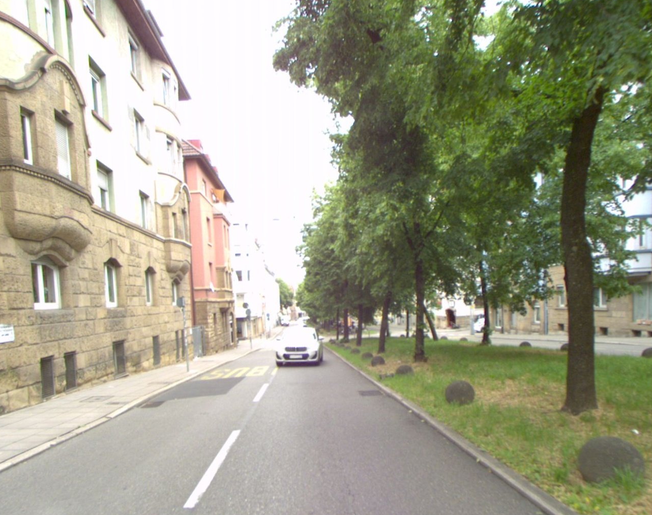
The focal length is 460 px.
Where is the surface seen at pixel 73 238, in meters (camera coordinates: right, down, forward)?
(-6.68, -0.48, 12.03)

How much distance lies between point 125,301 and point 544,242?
46.0 ft

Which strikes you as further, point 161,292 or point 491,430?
point 161,292

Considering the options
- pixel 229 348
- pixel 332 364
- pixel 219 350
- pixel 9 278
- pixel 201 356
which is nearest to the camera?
pixel 9 278

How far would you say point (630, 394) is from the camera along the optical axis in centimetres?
718

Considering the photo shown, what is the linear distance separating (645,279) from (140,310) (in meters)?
25.8

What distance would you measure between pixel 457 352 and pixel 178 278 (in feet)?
47.2

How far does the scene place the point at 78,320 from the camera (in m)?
12.6

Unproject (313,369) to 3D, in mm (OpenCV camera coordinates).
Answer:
(-556, 4415, 17657)

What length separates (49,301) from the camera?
12294 millimetres

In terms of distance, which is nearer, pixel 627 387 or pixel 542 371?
pixel 627 387

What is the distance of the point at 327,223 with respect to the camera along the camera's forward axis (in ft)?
96.9

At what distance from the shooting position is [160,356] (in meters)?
19.8

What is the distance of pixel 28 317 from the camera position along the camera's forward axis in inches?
405

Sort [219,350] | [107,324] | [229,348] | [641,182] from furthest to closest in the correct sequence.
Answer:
[229,348]
[219,350]
[107,324]
[641,182]

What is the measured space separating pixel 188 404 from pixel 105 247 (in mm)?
7116

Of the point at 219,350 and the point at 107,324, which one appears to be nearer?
the point at 107,324

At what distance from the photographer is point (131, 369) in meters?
16.2

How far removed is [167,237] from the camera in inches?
872

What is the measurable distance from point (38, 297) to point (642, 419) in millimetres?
12684

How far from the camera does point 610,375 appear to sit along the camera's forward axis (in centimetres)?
938

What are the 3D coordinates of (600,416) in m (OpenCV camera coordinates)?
(3.71, 2.18, 6.26)

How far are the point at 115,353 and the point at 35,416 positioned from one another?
652cm
